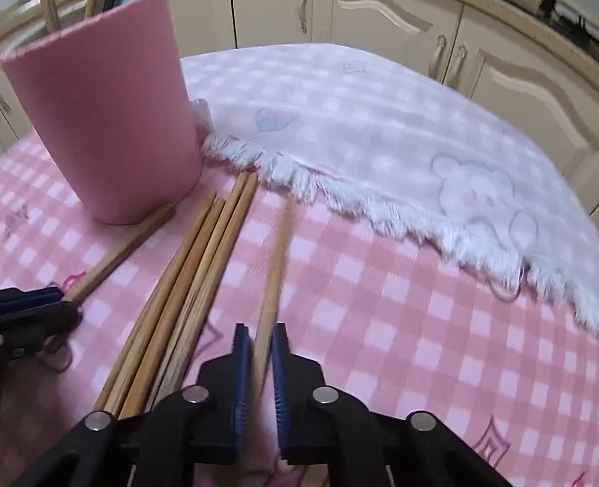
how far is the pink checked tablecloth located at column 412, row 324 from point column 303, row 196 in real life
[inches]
about 3.3 inches

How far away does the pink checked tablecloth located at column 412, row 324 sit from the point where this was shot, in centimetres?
about 13.3 centimetres

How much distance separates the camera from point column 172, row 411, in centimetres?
about 6.7 centimetres

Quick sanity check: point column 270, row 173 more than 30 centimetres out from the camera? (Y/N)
N

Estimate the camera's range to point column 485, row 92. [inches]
about 19.4 inches

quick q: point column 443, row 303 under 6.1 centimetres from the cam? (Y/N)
N

